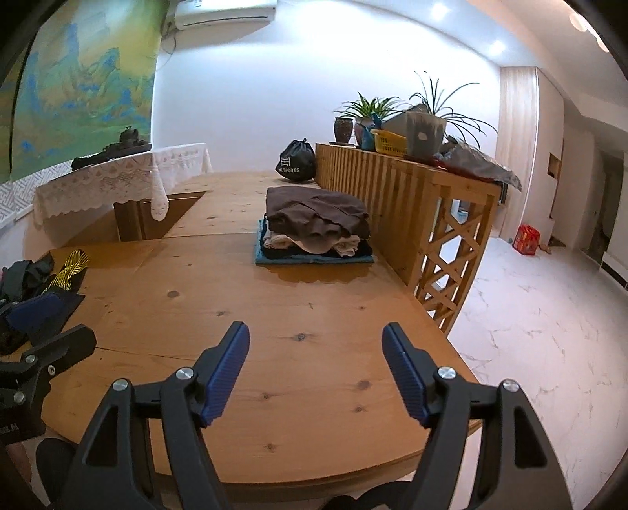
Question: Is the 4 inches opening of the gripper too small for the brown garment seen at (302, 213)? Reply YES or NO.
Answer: YES

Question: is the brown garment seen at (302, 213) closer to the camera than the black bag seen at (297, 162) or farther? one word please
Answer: Closer

